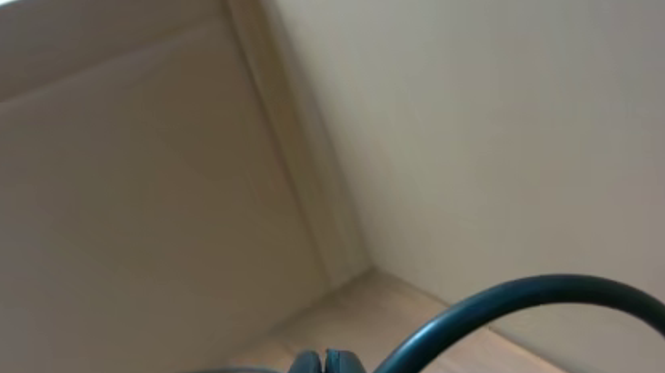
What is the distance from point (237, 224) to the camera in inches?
40.35

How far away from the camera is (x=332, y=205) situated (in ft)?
3.652

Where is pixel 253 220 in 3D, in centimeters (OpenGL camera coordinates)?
(-15.7, -6.7, -104.0)

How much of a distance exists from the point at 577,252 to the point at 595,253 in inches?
1.01

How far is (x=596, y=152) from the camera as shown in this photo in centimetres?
53.4

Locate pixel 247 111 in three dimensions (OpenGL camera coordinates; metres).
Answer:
(-0.165, 0.146, -1.010)

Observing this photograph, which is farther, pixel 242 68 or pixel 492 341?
pixel 242 68

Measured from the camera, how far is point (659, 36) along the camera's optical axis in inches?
16.80

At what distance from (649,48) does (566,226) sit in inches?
9.66

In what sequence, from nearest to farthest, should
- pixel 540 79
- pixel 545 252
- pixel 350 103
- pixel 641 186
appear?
pixel 641 186 → pixel 540 79 → pixel 545 252 → pixel 350 103

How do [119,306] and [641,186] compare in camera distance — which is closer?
[641,186]

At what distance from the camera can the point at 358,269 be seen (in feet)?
3.814

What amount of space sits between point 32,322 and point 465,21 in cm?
83.9

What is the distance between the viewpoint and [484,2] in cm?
56.6

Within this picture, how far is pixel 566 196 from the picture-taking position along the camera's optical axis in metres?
0.598

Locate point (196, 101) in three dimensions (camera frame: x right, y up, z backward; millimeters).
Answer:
(-253, 158, -965)

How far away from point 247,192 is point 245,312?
0.246 metres

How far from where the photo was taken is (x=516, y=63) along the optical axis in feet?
1.866

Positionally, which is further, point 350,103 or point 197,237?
point 197,237

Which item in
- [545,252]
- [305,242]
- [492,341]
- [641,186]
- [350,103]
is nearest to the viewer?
[641,186]

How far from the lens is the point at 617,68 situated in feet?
1.545

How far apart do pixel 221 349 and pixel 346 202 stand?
15.56 inches

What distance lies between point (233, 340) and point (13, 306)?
39.8 cm
